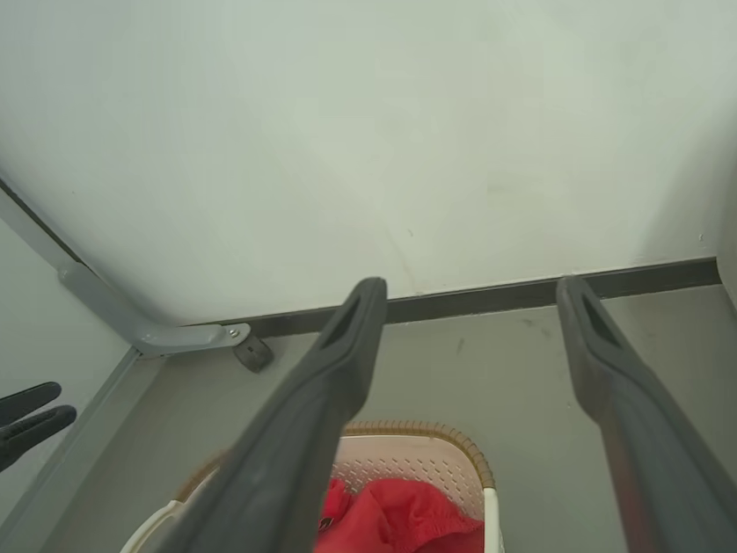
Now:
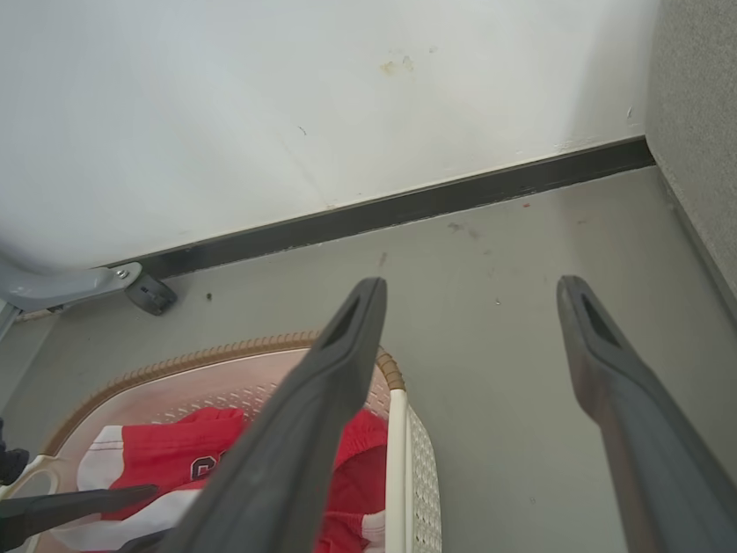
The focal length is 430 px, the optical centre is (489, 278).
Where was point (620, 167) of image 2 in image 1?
[689, 283]
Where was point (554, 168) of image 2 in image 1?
[626, 278]
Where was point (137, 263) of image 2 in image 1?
[247, 324]
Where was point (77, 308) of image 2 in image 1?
[185, 355]
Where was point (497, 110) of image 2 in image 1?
[579, 227]
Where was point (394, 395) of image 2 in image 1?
[487, 494]
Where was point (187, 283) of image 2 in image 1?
[284, 345]
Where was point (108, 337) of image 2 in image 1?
[210, 386]
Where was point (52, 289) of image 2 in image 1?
[173, 339]
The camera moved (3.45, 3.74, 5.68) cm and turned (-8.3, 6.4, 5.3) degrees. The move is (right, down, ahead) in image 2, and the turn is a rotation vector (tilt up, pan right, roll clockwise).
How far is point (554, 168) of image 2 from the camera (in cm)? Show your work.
Same point in image 1: (626, 278)
Lens distortion: small
Without the rotation = (626, 278) rotated by (8.3, -6.4, -5.3) degrees = (573, 206)
Shift in y = 206 - 168 = 38 px
Pixels from centre = 206 - 278 = -72 px
Depth = (focal length * move down - pixels from centre * move ahead) / shift = (430 * 3.74 - (-72) * 5.68) / 38 = (1608.2 - (-408.96)) / 38 = 2017.16 / 38 = 53.1 cm
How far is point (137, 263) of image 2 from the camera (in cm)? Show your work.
Same point in image 1: (247, 324)
Lens distortion: too large to triangulate
Estimated depth ≈ 58.6 cm
